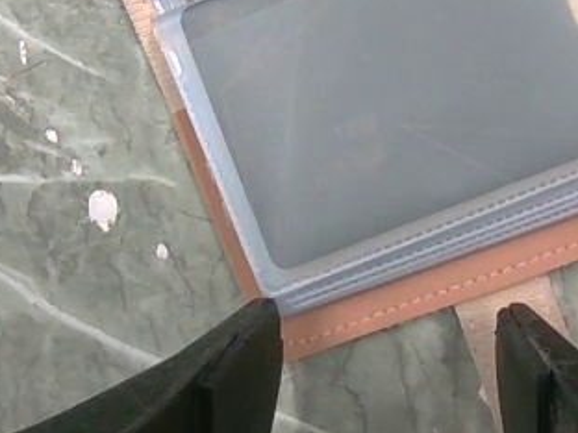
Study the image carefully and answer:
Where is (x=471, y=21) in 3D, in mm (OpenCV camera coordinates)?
(34, -37, 134)

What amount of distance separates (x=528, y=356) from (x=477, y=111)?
0.167 ft

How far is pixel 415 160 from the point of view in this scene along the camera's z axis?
0.137m

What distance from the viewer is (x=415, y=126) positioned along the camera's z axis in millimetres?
136

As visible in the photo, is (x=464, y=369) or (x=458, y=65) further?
(x=464, y=369)

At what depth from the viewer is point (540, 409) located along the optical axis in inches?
3.48

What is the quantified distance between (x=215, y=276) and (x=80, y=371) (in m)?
0.038

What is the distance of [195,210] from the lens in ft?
0.532

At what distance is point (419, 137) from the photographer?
136mm

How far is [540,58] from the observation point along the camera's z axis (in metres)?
0.132

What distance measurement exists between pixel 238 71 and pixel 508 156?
0.176ft

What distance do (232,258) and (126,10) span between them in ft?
0.183

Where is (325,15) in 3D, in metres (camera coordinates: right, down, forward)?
(0.007, -0.038, 0.138)

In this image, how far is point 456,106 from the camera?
135mm

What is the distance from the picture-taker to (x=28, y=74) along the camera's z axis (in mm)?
163

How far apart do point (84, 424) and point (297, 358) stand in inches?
3.01

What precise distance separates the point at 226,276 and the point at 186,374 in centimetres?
5.7

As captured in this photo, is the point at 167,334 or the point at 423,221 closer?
the point at 423,221

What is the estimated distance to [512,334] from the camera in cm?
11.7

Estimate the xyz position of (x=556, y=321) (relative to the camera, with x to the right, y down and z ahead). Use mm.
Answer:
(59, 23, 154)

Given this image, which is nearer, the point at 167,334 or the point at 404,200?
the point at 404,200
